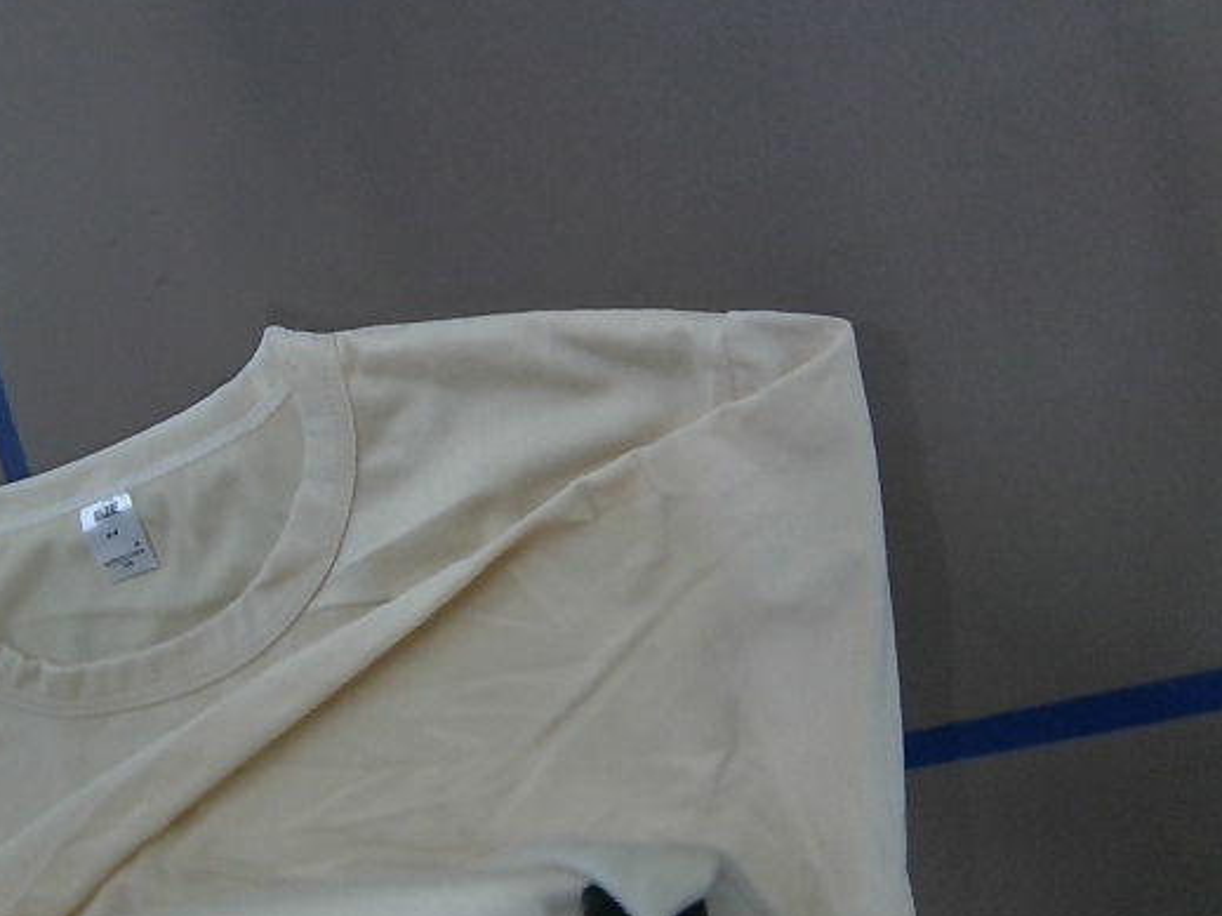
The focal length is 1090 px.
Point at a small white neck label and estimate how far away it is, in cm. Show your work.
Position in the image: (109, 523)
Edge pixels: (101, 502), (134, 575)
Size in the image = √((134 − 101)² + (575 − 502)²) = 80 px
Physical size ≈ 2.5 cm
Distance = focal length × physical size / size in the image = 1090 × 2.5 / 80 = 34.1 cm
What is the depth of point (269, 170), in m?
0.326
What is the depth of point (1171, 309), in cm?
26.0
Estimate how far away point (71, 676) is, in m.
0.353
